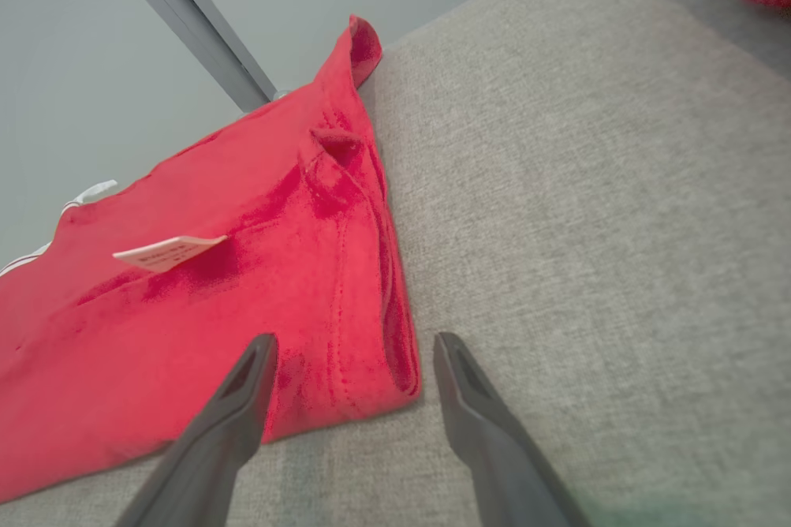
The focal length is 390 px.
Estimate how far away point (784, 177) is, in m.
0.080
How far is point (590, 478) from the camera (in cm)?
7.2
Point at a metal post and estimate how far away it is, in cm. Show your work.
Location: (208, 47)
Endpoints: (194, 56), (230, 26)
Size in pixels = √((230 − 194)² + (56 − 26)²) = 47 px
Real size ≈ 6.3 cm
Depth = focal length × real size ÷ size in pixels = 390 × 6.3 ÷ 47 = 52.3 cm
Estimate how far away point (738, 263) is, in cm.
7.7
